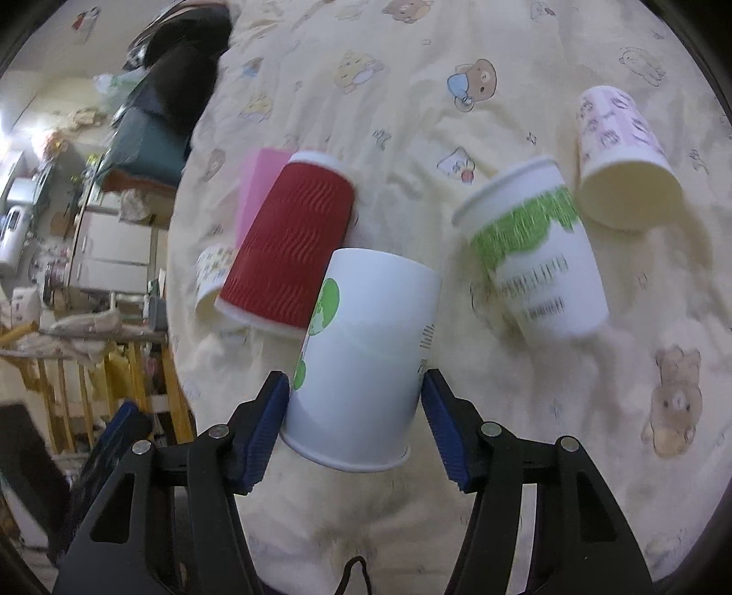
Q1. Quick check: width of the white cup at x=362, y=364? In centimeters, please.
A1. 4.8 centimeters

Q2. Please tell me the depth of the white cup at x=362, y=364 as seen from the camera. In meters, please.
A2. 0.095 meters

